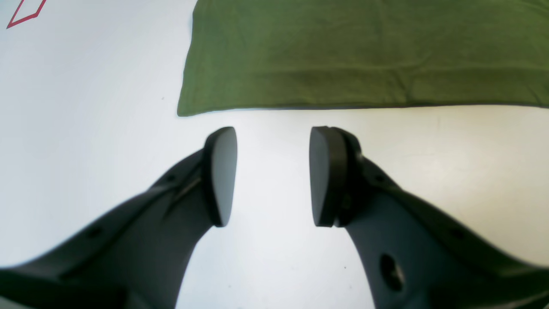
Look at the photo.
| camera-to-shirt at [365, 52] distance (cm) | 22.6 |
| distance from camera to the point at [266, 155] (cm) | 20.9 |
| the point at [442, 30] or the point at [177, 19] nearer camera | point at [442, 30] |
